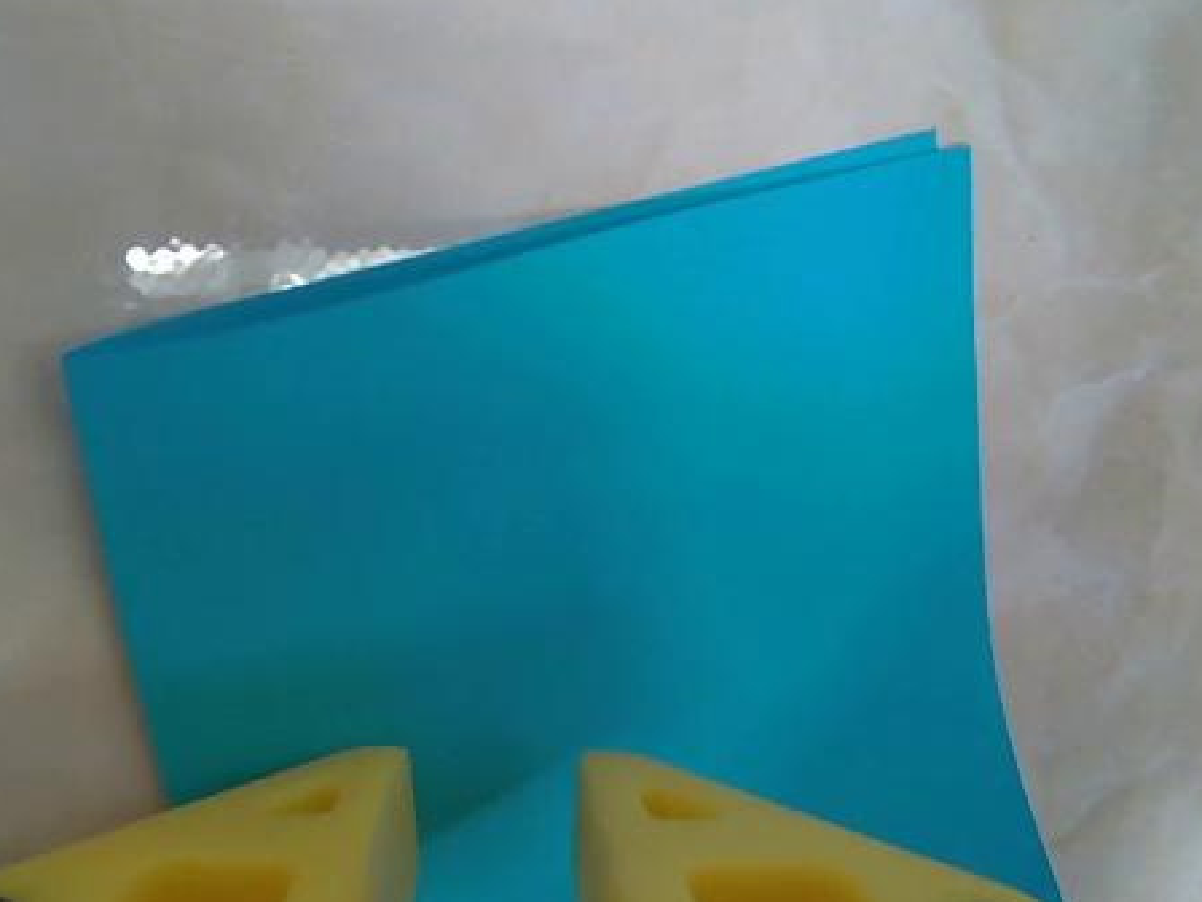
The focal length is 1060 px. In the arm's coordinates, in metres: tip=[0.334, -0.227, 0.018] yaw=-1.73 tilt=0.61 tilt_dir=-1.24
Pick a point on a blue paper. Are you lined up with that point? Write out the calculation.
Blue paper: at (618, 476)
Spot straight below the gripper: (480, 785)
Offset right in the picture ~ 0.014 m
Offset up in the picture ~ 0.028 m
Picture right, in the arm's axes = (cos(yaw), sin(yaw)) = (cos(-1.73), sin(-1.73)) = (-0.159, -0.987)
Picture up, in the arm's axes = (-sin(yaw), cos(yaw)) = (0.987, -0.159)
Move = offset right * picture right + offset up * picture up = 0.014 * (-0.159, -0.987) + 0.028 * (0.987, -0.159) = (0.025, -0.018) m
Goal = tip + move = (0.334, -0.227) + (0.025, -0.018) = (0.359, -0.245) m
Distance to move = sqrt(0.025**2 + (-0.018)**2) = 0.031 m
Lined up (within 0.02 m)? 0.031 >= 0.02, so no
